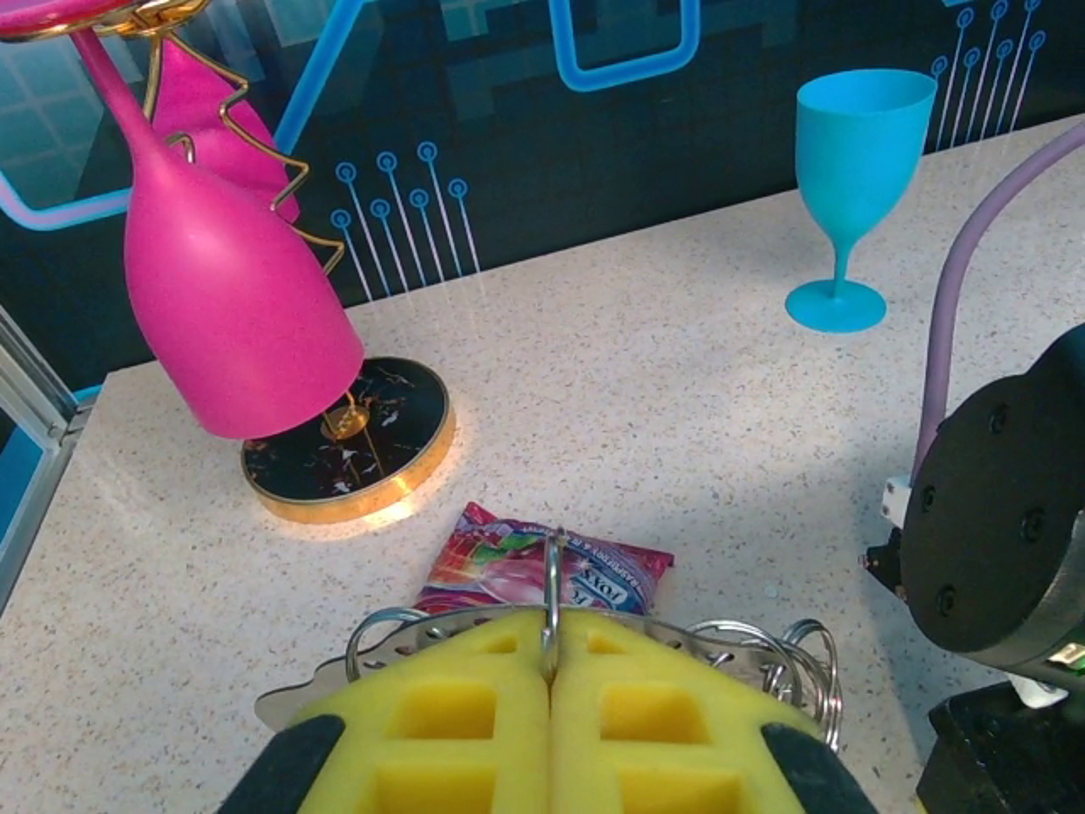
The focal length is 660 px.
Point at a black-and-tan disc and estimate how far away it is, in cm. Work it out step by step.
Location: (350, 445)
Edge pixels: (269, 508), (445, 387)
Apparent size = √((445 − 269)² + (508 − 387)²) = 214 px
Actual size ≈ 14.8 cm
Distance = focal length × actual size ÷ apparent size = 660 × 14.8 ÷ 214 = 45.6 cm
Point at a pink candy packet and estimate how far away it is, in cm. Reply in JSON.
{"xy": [509, 560], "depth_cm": 35.9}
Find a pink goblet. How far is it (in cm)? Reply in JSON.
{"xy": [228, 306], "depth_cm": 26.1}
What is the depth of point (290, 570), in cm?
41.6
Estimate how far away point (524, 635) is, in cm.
8.2
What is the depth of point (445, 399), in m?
0.487
